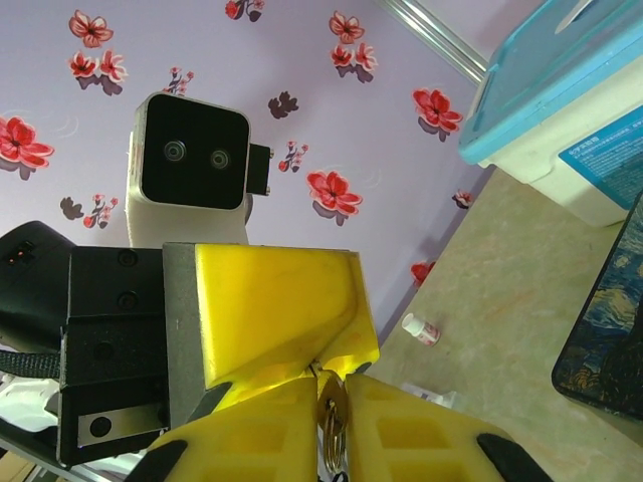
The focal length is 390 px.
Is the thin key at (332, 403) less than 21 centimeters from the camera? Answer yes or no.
yes
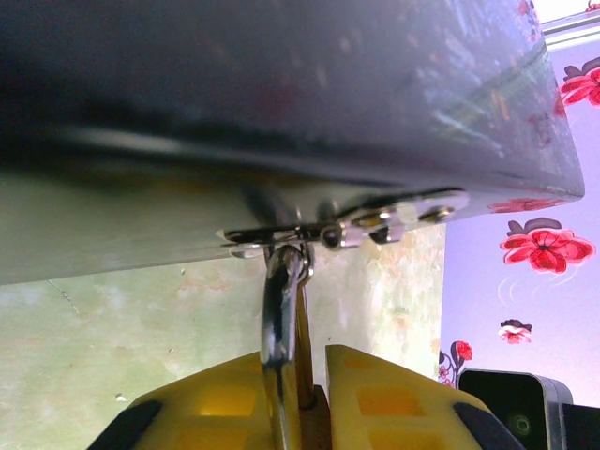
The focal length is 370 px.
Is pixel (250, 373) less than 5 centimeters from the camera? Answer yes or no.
no
